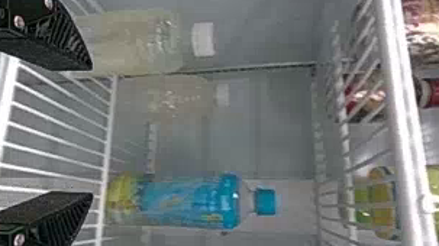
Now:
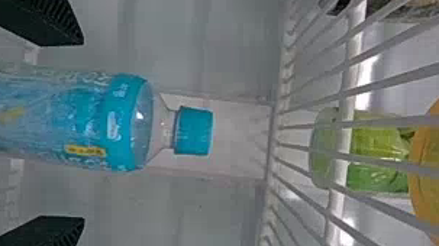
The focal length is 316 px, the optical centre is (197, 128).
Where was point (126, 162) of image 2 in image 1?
[232, 222]
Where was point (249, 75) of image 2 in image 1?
[295, 161]
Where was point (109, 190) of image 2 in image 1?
out of view
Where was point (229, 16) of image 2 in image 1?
[274, 123]
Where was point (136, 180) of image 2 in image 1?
[226, 243]
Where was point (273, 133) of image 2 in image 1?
[318, 198]
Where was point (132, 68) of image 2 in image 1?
[214, 165]
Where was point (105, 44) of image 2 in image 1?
[195, 151]
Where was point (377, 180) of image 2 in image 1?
[375, 218]
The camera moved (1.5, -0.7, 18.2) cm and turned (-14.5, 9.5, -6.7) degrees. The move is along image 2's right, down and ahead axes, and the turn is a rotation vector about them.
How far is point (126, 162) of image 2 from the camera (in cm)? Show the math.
In image 1: (232, 222)
Lens distortion: small
With the camera's turn undone = (232, 222) rotated by (14.5, -9.5, 6.7) degrees = (173, 140)
Disparity in x = 173 − 126 = 47 px
Pixels from centre = 173 − 197 = -24 px
Depth = (focal length × move right − pixels from centre × move ahead) ÷ disparity = (316 × 1.5 − (-24) × 18.2) ÷ 47 = (474 − (-436.8)) ÷ 47 = 910.8 ÷ 47 = 19.4 cm
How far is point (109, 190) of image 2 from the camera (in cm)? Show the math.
In image 1: out of view, so can't triangulate
Depth by eye ≈ 36.9 cm
